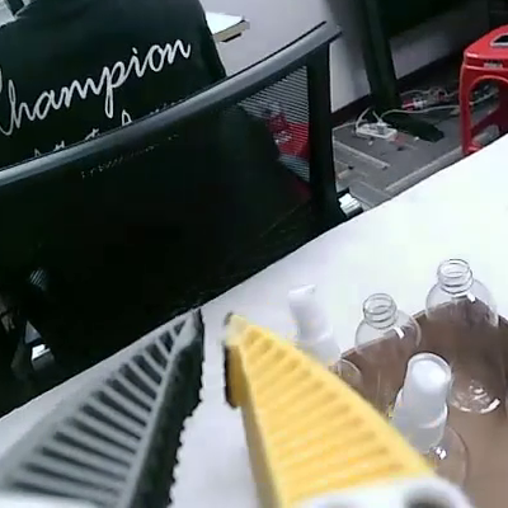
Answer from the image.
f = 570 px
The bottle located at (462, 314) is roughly 1.5 inches across.
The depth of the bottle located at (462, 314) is 13.5 inches.
